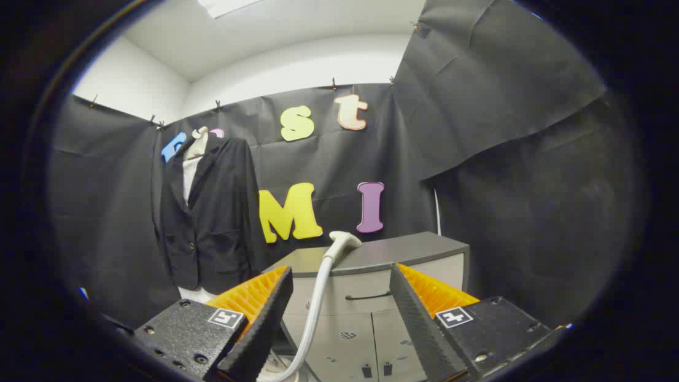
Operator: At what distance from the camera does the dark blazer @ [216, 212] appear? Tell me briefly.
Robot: Approximately 53.6 cm.
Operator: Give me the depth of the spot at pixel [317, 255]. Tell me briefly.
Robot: Close to 61.3 cm.
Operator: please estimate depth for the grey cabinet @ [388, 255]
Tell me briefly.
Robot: Somewhere near 49.8 cm.
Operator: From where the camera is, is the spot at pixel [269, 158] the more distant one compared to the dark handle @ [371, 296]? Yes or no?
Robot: yes
